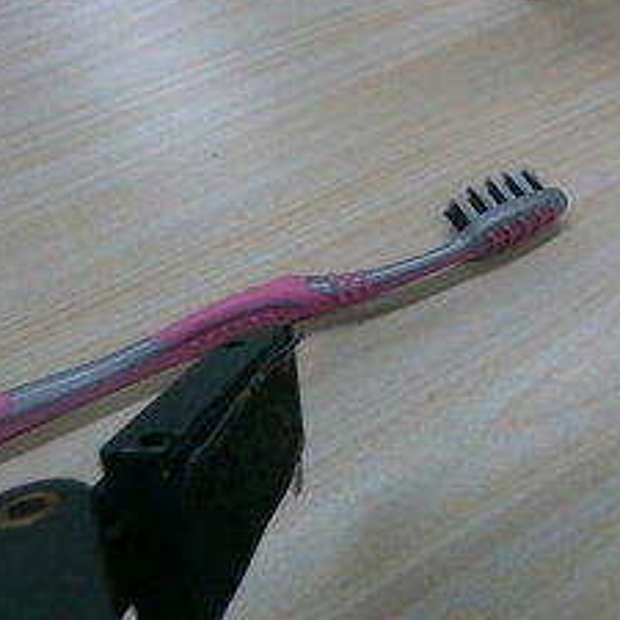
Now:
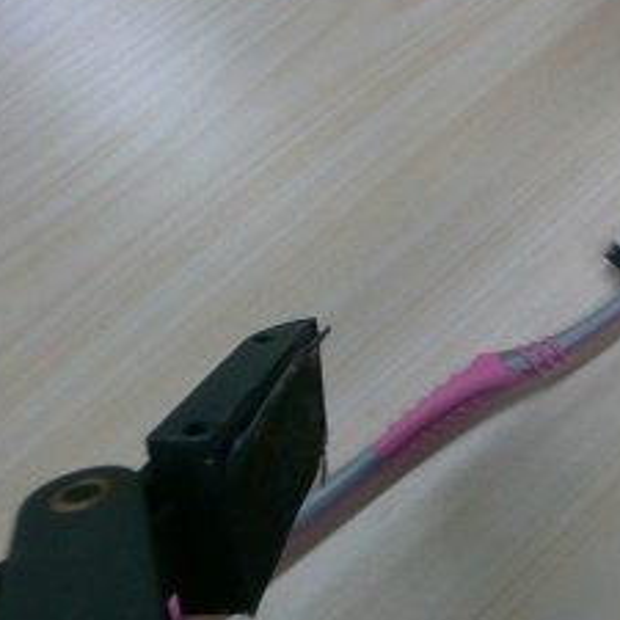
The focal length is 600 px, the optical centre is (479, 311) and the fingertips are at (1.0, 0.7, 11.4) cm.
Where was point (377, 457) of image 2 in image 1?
[154, 347]
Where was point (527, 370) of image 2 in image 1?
[330, 295]
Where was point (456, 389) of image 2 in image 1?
[250, 300]
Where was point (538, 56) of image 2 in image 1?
[448, 47]
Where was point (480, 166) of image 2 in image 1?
[361, 125]
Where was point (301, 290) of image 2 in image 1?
[157, 199]
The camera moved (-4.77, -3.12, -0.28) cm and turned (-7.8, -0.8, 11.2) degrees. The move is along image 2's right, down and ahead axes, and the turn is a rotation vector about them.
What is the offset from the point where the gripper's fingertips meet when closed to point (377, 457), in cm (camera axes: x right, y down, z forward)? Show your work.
In image 1: (154, 347)
Lens distortion: small
With the camera's turn undone = (154, 347) rotated by (7.8, 0.8, -11.2) degrees = (172, 327)
Parallax in x = 172 − 377 = -205 px
Pixels from centre = 172 − 479 = -307 px
Depth = (focal length × move right − pixels from centre × move ahead) ÷ parallax = (600 × (-4.77) − (-307) × (-0.28)) ÷ (-205) = (-2862 − 85.96) ÷ (-205) = -2947.96 ÷ (-205) = 14.4 cm
Right of the camera = (x − centre x) × depth ÷ focal length = (377 − 479) × 14.4 ÷ 600 = -2.4 cm
Down from the camera = (y − centre y) × depth ÷ focal length = (457 − 311) × 14.4 ÷ 600 = 3.5 cm
From the fingertips = (right, down, depth) − fingertips = (-2.4, 3.5, 14.4) − (1.0, 0.7, 11.4) = (-3.4, 2.8, 3.0) cm
Would the fingertips close on that exact spot? no
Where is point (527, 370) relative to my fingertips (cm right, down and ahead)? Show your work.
In image 1: (330, 295)
Lens distortion: small
With the camera's turn undone = (330, 295) rotated by (7.8, 0.8, -11.2) degrees = (329, 242)
Parallax in x = 329 − 527 = -198 px
Pixels from centre = 329 − 479 = -150 px
Depth = (focal length × move right − pixels from centre × move ahead) ÷ parallax = (600 × (-4.77) − (-150) × (-0.28)) ÷ (-198) = (-2862 − 42) ÷ (-198) = -2904 ÷ (-198) = 14.7 cm
Right of the camera = (x − centre x) × depth ÷ focal length = (527 − 479) × 14.7 ÷ 600 = 1.2 cm
Down from the camera = (y − centre y) × depth ÷ focal length = (370 − 311) × 14.7 ÷ 600 = 1.4 cm
From the fingertips = (right, down, depth) − fingertips = (1.2, 1.4, 14.7) − (1.0, 0.7, 11.4) = (0.2, 0.7, 3.3) cm
Would the fingertips close on that exact spot? no
